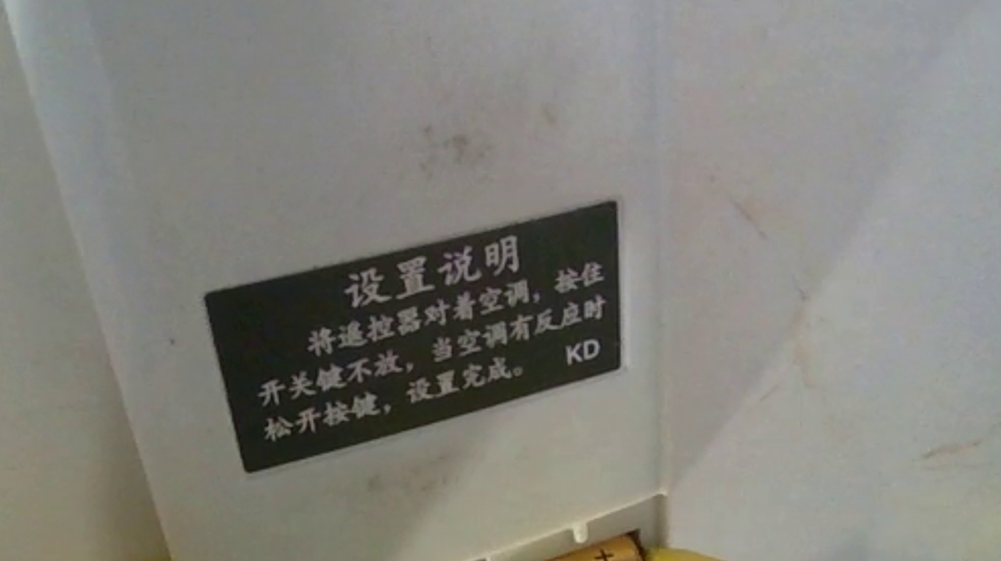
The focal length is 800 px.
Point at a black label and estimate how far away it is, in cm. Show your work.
Pixel: (355, 352)
Edge pixels: (226, 383), (617, 294)
Size in the image = sqrt((617 - 226)^2 + (383 - 294)^2) = 401 px
Physical size: about 3.7 cm
Distance = focal length * physical size / size in the image = 800 * 3.7 / 401 = 7.4 cm
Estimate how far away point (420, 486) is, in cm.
7.5
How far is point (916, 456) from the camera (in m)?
0.132
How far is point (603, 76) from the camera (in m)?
0.069
